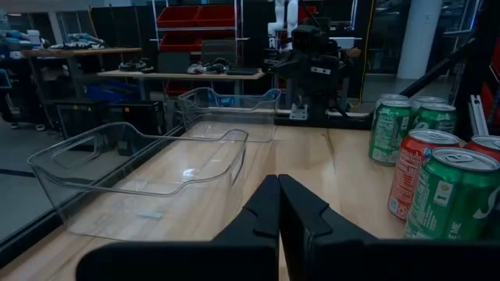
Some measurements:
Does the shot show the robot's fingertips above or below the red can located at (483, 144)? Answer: below
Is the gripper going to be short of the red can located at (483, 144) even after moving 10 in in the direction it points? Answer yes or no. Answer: no
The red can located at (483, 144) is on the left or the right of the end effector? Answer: right
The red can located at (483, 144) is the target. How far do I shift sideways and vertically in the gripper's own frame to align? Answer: 10.4 in right, then 1.8 in down
